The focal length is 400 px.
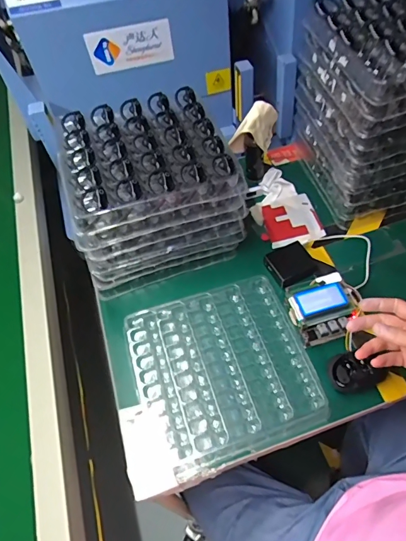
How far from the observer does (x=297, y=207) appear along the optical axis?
2.630 feet

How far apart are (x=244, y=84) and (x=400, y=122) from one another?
0.404 meters

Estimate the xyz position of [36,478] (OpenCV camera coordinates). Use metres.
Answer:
(-0.228, 0.290, 0.570)

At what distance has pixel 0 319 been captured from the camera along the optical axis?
166.8 centimetres

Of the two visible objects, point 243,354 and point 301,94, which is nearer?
point 243,354

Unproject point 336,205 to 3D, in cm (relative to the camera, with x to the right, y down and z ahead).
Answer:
(26.0, -12.6, 76.0)

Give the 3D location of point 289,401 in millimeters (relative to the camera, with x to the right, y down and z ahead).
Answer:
(126, 190, 562)

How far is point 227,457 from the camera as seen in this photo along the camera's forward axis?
540mm

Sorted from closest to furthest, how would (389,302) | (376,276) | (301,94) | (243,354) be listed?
(389,302) < (243,354) < (376,276) < (301,94)

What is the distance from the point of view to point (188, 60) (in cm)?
85.7

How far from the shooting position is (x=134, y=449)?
565mm

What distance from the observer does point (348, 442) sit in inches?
38.53

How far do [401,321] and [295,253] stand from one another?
0.827 feet

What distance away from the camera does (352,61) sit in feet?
1.925

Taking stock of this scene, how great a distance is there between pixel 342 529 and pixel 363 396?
18.0 centimetres

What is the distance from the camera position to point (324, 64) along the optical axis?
2.174 feet

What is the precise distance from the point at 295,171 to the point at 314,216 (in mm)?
141

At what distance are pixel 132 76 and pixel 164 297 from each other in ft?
1.523

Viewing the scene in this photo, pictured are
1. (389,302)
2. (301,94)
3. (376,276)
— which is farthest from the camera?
(301,94)

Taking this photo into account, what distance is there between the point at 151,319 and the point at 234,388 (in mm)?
184

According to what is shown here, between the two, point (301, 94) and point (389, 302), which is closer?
point (389, 302)

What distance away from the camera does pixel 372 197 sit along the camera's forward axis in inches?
28.67
